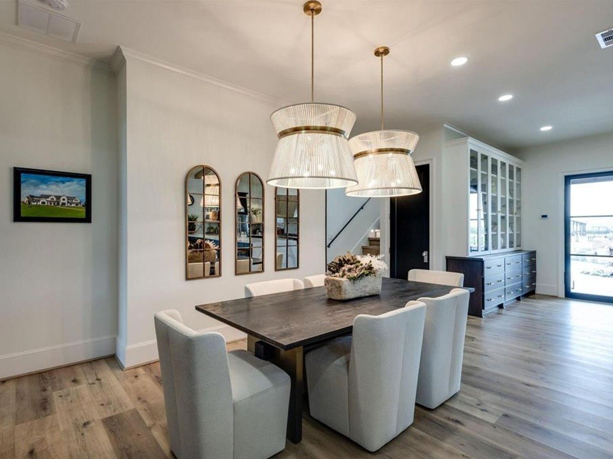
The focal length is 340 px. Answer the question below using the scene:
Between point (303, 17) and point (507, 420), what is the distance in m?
3.16

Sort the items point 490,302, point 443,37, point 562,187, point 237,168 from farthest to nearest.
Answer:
point 562,187 → point 490,302 → point 237,168 → point 443,37

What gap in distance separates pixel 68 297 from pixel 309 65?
3.12 m

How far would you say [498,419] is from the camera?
7.68 ft

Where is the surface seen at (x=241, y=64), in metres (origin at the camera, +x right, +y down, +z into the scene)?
(-0.63, -1.59, 3.26)

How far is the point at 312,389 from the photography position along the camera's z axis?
2.22m

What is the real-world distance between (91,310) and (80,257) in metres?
0.51

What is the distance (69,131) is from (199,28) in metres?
1.52

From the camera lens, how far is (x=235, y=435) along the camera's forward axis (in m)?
1.68

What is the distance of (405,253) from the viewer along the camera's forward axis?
5.59 m

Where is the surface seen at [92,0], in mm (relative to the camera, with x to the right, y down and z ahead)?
(-1501, -1603, 2332)

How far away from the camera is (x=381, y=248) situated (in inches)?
230

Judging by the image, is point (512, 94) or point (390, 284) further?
point (512, 94)

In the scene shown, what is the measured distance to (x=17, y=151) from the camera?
9.09 ft

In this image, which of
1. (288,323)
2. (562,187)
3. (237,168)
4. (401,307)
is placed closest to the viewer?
(288,323)

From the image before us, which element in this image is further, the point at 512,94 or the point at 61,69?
the point at 512,94

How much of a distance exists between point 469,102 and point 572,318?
130 inches

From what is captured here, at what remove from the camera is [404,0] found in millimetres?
2400

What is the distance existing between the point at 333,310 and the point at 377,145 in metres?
1.28

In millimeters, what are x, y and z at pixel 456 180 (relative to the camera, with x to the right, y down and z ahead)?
(2208, -728, 5163)

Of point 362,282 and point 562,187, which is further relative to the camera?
point 562,187

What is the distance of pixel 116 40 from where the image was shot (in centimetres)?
280

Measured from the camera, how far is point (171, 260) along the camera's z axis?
10.9 ft
